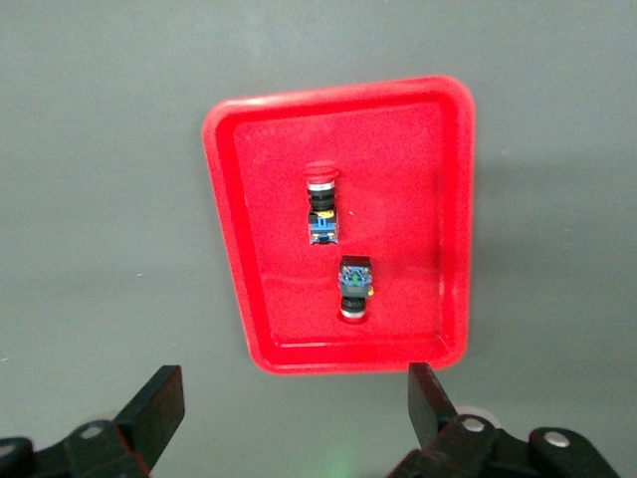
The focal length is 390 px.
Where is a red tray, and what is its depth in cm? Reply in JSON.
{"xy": [396, 138], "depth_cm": 39.7}
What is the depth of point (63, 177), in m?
0.444
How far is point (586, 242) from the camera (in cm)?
42.3
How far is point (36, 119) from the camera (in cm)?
42.1
